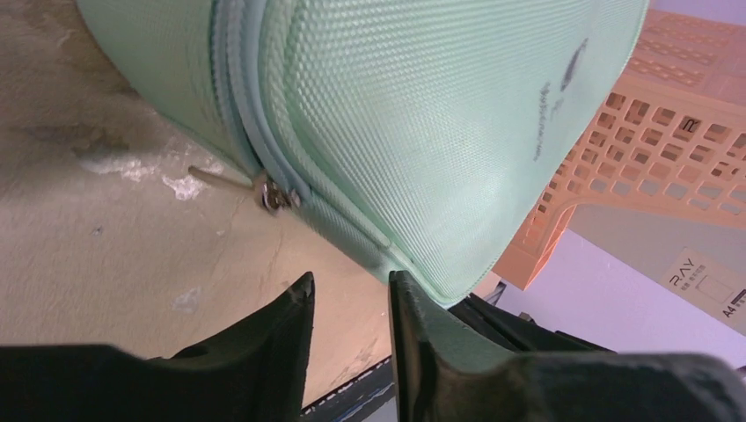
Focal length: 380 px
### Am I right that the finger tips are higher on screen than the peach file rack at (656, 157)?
No.

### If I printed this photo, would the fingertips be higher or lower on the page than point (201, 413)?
The fingertips are higher in the photo.

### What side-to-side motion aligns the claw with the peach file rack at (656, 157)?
Relative to the jaws, the side-to-side position of the peach file rack is 26.9cm to the right.

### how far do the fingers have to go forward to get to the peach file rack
The forward distance from the fingertips along the gripper's axis to the peach file rack is 19.5cm.

